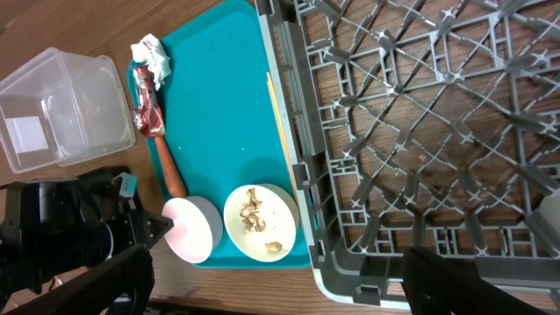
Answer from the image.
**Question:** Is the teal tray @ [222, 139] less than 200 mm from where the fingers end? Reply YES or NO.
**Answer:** NO

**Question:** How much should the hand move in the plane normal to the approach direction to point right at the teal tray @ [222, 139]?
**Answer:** 95 mm to the left, 101 mm down

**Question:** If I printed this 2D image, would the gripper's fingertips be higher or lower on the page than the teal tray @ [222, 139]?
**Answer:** lower

